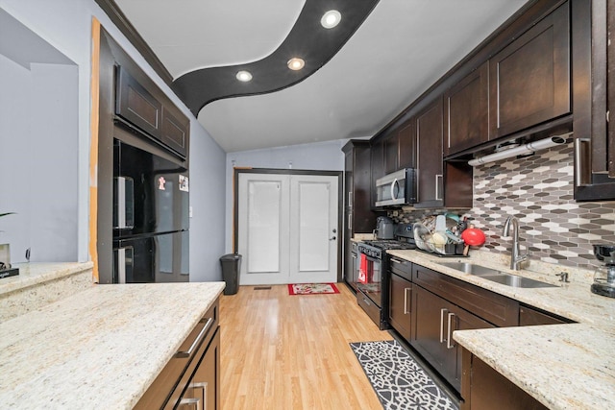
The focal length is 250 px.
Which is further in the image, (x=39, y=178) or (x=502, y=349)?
(x=39, y=178)

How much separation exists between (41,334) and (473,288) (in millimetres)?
1987

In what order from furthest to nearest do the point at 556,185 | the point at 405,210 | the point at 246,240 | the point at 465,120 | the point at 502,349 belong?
the point at 246,240, the point at 405,210, the point at 465,120, the point at 556,185, the point at 502,349

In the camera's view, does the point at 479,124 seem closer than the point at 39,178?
No

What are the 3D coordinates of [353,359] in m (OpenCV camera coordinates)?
(0.39, 1.33, 2.12)

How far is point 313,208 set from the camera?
447 centimetres

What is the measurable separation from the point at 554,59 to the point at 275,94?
1995 millimetres

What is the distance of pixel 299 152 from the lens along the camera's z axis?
447 centimetres

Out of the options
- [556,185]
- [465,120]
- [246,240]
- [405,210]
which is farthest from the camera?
[246,240]

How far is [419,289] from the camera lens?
212 cm

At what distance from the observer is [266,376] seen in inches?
74.9

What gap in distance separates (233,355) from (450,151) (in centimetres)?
259

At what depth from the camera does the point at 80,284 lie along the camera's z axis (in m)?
1.12

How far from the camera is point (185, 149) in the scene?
2.34 m

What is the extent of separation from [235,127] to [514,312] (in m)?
3.15

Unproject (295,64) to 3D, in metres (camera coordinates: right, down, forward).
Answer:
(-0.10, -1.12, 1.97)

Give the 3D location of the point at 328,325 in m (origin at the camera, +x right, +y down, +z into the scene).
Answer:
(0.23, 1.35, 2.78)

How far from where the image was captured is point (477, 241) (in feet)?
6.87

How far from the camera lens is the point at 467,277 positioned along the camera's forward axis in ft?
5.16

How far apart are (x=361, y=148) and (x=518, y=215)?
241 centimetres

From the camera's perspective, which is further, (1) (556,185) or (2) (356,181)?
(2) (356,181)

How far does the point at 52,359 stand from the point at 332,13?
193 cm

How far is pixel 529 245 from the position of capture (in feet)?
5.63
